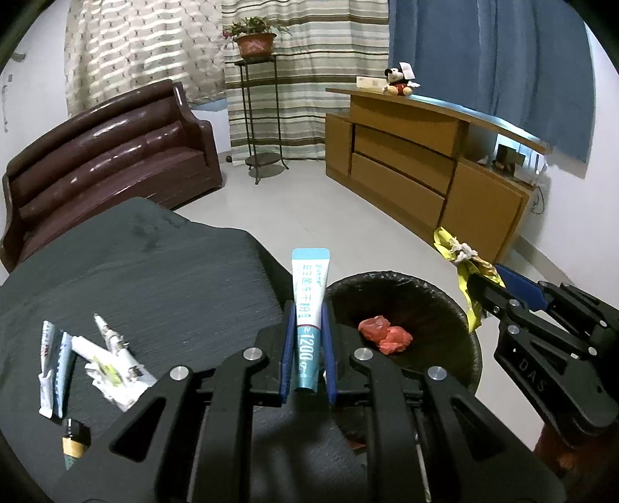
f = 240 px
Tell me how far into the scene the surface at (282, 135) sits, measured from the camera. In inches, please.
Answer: The camera is 71 in from the surface at (282, 135).
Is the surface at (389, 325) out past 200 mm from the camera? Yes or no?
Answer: Yes.
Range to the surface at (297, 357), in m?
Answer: Somewhere near 0.10 m.
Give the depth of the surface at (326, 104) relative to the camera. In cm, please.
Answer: Approximately 163 cm.
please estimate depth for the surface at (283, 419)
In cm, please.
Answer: Somewhere near 11 cm.
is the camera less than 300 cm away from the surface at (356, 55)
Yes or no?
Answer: Yes.
